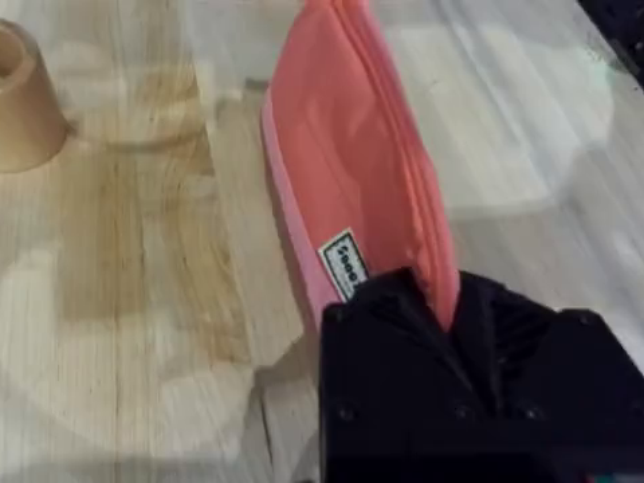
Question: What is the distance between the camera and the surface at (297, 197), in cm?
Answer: 23.8 cm

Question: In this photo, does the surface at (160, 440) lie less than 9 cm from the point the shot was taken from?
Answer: no

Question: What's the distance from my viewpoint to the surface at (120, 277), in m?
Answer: 0.256 m

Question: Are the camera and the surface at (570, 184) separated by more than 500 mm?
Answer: no

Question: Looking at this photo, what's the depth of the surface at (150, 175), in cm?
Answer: 29.1 cm

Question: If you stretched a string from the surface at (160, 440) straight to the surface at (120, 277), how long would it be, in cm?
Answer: 8.7 cm

